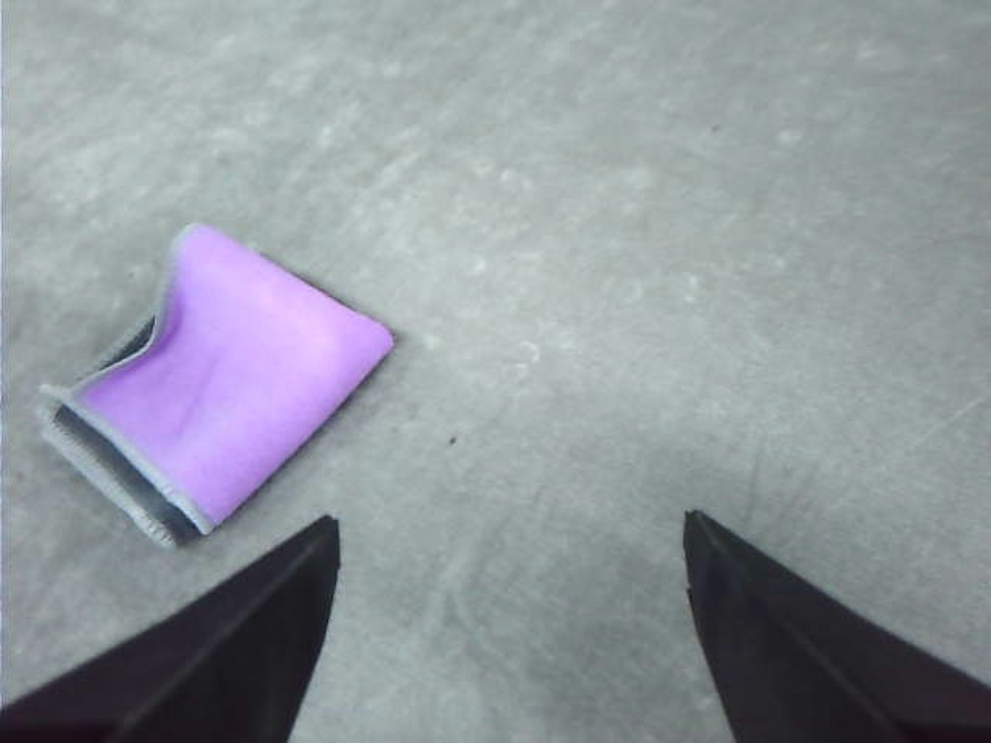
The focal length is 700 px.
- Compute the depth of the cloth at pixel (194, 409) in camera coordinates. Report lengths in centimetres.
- Around 32 cm.
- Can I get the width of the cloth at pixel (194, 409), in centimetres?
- About 13 cm across.
